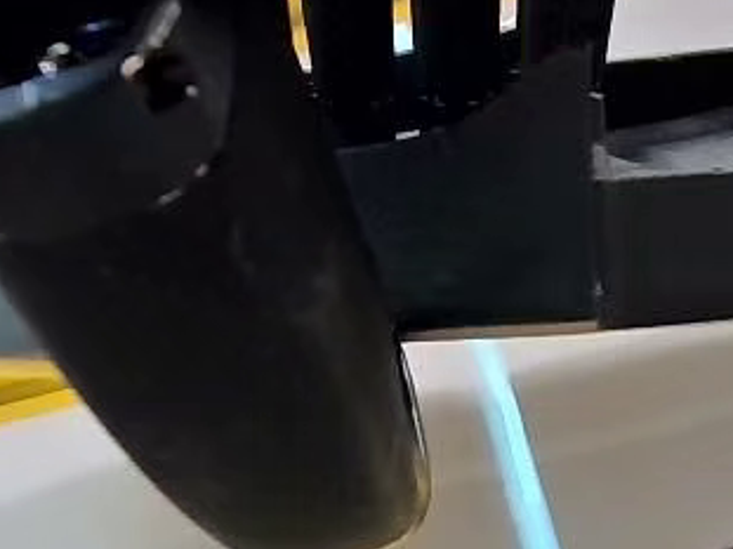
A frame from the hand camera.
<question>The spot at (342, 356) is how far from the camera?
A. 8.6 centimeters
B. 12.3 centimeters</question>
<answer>A. 8.6 centimeters</answer>
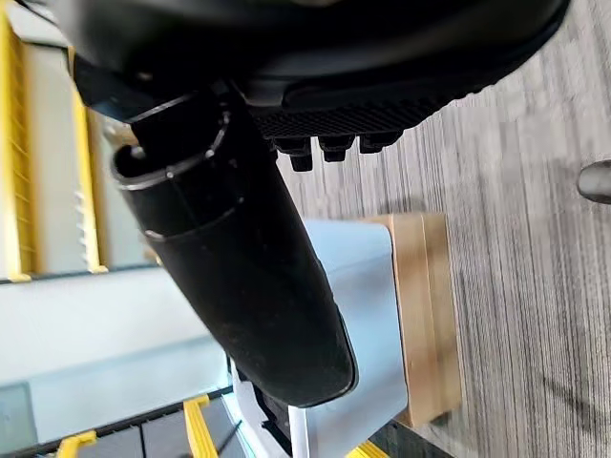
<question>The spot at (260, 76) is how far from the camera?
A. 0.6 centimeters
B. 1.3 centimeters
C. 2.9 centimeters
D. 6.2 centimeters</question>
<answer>D. 6.2 centimeters</answer>
